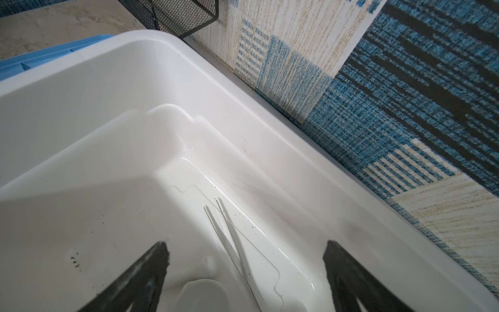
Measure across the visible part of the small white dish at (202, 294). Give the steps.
Real size ≈ 5.5 cm
Edge pixels: (177, 295), (227, 295)
Size in pixels = 227 − 177 = 50 px
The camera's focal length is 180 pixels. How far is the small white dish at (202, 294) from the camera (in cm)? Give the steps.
Depth = focal length × real size ÷ size in pixels = 180 × 5.5 ÷ 50 = 19.8 cm
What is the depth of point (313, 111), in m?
0.339
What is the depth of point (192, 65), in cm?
14.2
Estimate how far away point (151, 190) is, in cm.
25.7
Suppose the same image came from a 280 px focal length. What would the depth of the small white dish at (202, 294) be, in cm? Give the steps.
Depth = focal length × real size ÷ size in pixels = 280 × 5.5 ÷ 50 = 30.8 cm
